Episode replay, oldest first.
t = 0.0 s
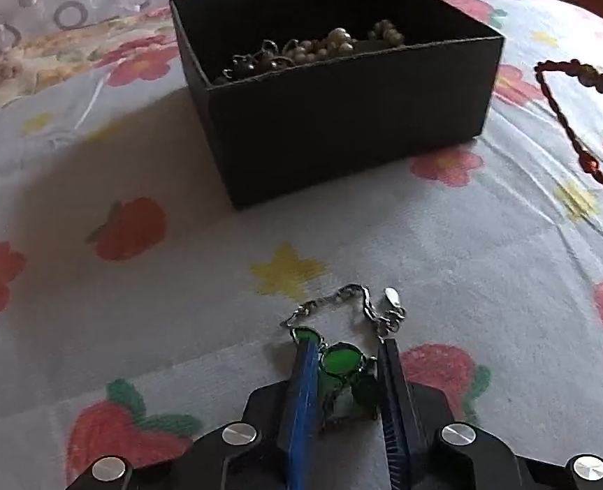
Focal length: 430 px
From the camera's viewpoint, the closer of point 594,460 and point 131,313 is point 594,460.
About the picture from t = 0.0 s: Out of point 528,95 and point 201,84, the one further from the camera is point 528,95.
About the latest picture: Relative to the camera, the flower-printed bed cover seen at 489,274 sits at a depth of 14.6 centimeters.
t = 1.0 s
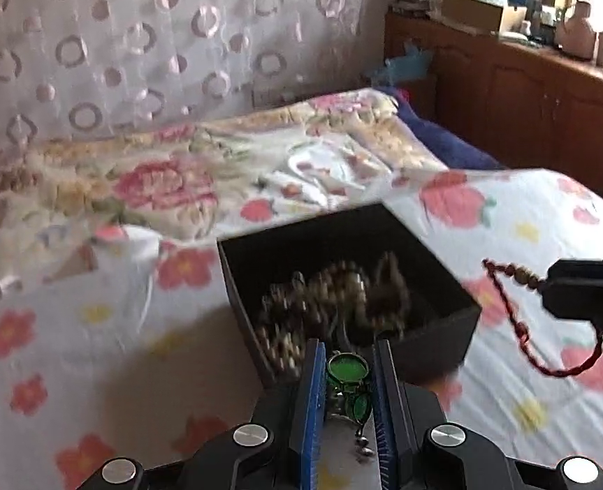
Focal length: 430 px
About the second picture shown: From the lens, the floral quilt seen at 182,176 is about 107.2 centimeters away.
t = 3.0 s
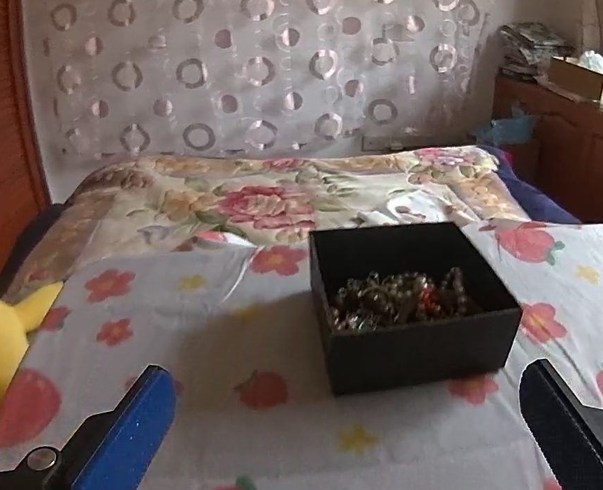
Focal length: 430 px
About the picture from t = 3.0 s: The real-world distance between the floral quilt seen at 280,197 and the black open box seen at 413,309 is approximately 92.4 centimeters.
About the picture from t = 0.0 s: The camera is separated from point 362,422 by 11.7 centimeters.
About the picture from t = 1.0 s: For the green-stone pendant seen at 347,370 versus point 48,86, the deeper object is point 48,86.
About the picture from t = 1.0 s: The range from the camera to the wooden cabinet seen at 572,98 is 121.5 centimeters.
